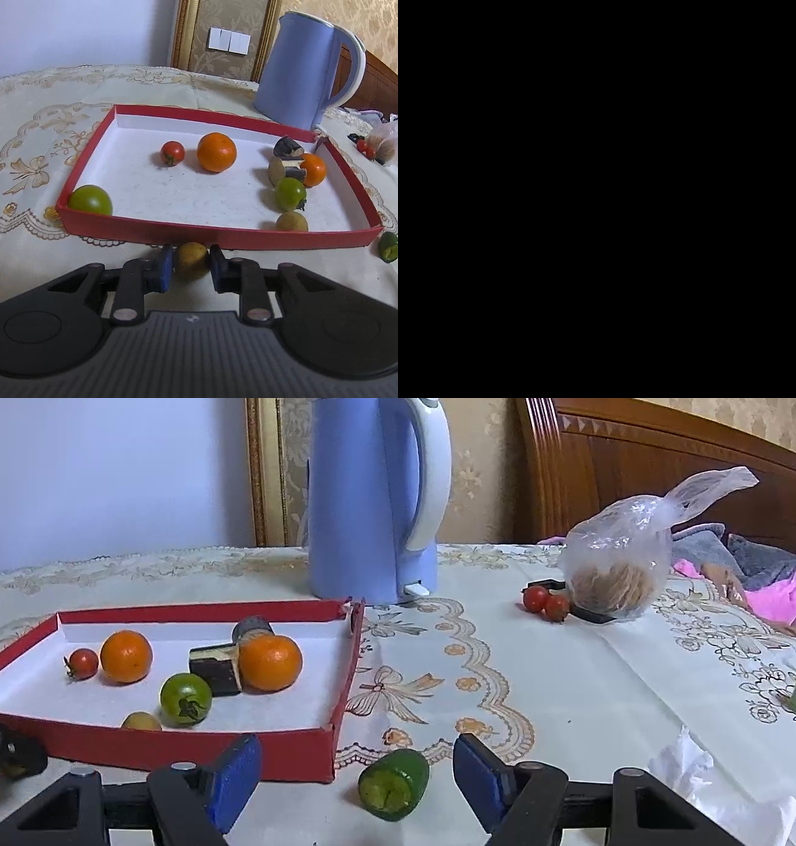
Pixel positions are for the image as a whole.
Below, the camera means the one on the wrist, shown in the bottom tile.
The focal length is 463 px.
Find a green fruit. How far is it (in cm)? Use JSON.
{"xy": [395, 784], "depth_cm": 20.7}
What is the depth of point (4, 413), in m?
0.838
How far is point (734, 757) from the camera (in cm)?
21.3
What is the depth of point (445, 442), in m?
0.387
